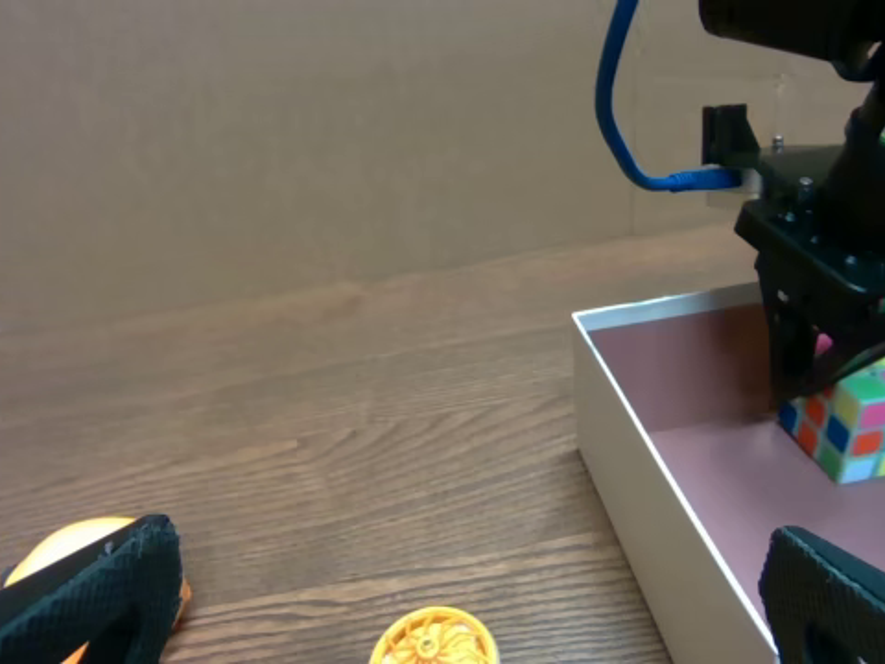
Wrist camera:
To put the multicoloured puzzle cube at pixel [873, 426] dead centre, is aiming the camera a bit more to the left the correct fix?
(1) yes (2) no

(2)

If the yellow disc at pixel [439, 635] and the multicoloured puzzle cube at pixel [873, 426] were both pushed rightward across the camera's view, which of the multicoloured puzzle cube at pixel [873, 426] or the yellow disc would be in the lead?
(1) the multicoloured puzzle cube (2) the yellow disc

(1)

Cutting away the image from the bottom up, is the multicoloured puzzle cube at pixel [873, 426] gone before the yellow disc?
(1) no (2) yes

(1)

